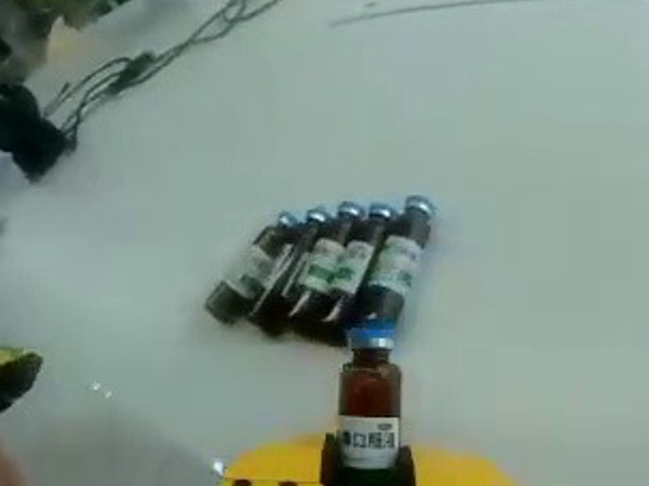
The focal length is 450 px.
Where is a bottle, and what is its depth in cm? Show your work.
Location: (238, 290)
Edges: (218, 317), (294, 216)
Size in pixels = √((294 − 218)² + (317 − 216)²) = 126 px
Physical size ≈ 6.6 cm
Depth = focal length × physical size / size in pixels = 450 × 6.6 / 126 = 23.6 cm
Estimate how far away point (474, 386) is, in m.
0.17
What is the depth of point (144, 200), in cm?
33.5
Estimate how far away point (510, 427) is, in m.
0.15
